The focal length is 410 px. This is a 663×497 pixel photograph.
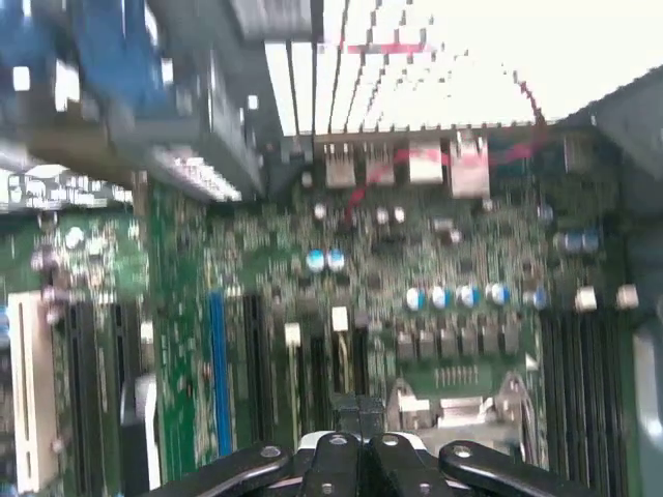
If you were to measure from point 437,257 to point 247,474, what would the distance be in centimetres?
13.9

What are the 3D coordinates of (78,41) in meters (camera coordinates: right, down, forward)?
(-0.045, -0.038, 0.073)

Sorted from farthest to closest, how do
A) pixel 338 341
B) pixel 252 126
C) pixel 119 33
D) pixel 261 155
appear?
pixel 338 341 > pixel 261 155 > pixel 252 126 > pixel 119 33

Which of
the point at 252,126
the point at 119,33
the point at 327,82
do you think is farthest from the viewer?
the point at 252,126

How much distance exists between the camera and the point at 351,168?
7.27 inches

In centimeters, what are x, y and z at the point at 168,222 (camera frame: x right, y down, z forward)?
(-5.5, -1.1, 13.9)

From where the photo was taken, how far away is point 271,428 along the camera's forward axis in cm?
19.5

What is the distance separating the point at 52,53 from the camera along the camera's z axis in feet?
0.263

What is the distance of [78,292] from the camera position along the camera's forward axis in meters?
0.194

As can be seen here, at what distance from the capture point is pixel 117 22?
0.071 meters

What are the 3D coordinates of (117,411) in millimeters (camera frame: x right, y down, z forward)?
(-100, 74, 191)

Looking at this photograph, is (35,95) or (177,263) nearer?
(35,95)

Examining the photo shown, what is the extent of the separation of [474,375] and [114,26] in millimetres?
197

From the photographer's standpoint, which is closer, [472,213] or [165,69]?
[165,69]

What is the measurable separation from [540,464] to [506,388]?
0.140 ft

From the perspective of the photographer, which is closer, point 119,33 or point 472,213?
point 119,33

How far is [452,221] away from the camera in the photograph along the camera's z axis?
0.655 ft

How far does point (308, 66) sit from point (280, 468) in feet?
0.321

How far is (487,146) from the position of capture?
173mm

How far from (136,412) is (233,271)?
82 mm

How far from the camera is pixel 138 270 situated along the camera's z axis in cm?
19.5

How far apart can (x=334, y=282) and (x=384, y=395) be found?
6.0cm

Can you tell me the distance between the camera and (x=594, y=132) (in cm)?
17.4
